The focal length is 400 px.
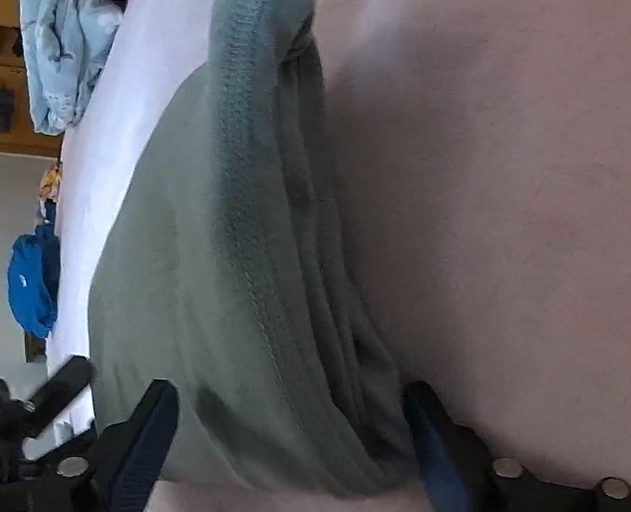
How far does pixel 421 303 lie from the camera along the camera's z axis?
0.101 m

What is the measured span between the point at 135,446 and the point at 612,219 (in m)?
0.113

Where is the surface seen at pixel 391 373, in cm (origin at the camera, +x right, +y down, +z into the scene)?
(2.0, 3.0, 10.1)

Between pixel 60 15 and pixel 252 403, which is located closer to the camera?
pixel 252 403

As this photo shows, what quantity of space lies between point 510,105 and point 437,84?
0.024 m

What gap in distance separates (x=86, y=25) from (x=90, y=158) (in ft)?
1.061

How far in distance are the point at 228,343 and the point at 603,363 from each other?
8.6 centimetres

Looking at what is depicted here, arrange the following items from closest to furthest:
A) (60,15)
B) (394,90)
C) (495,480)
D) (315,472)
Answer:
(495,480) → (315,472) → (394,90) → (60,15)

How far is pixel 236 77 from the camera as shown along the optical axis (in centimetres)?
9.0

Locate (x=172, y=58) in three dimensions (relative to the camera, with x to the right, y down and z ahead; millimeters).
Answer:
(-114, -165, 289)

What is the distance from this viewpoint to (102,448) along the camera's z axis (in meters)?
0.073

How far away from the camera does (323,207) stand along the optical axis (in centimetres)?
10.7

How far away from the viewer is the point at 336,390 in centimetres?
9.4

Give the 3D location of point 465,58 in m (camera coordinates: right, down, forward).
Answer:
(0.041, -0.054, 0.094)

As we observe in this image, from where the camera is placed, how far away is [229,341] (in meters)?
0.095

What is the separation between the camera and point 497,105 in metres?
0.087

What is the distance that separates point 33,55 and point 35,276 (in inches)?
22.74

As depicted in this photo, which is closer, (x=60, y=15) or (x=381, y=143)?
(x=381, y=143)

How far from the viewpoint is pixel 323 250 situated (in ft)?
0.341

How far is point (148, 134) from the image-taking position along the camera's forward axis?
1.014 ft

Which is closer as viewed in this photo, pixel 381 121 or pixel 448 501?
pixel 448 501

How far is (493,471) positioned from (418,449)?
0.085ft

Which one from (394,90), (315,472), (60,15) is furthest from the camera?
(60,15)
